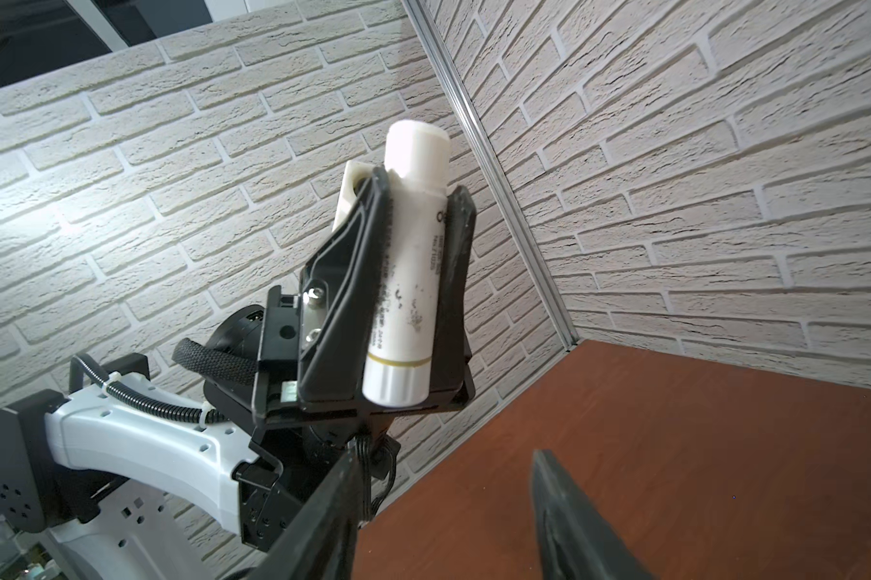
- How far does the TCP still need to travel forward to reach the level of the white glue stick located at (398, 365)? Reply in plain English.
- Moving straight along its axis, the tool tip reaches the level of the white glue stick located at (398, 365) after 2.8 centimetres.
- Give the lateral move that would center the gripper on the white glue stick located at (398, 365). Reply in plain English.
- The sideways correction needed to align the end effector with the white glue stick located at (398, 365) is 1.5 centimetres to the left.
